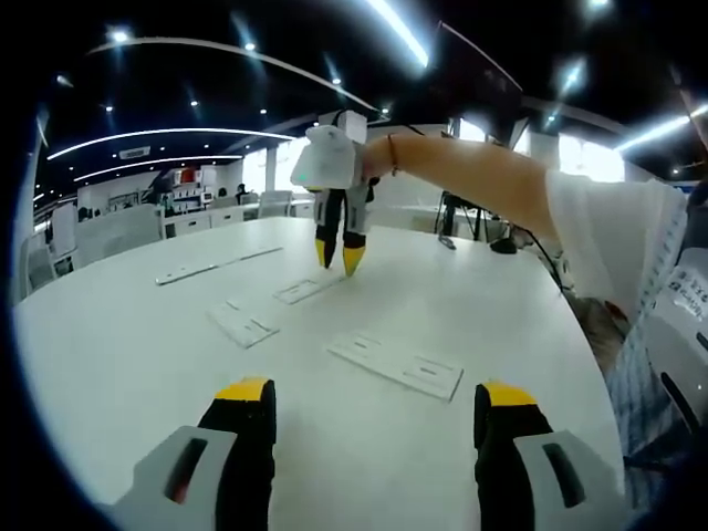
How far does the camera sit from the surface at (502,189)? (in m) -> Roughly 0.232 m.
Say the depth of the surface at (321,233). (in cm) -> Roughly 34.0 cm.
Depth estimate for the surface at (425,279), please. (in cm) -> Roughly 36.8 cm.
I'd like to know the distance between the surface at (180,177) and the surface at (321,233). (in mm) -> Roughly 7595 mm.
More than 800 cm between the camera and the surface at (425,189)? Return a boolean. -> False
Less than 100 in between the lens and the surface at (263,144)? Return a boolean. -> False
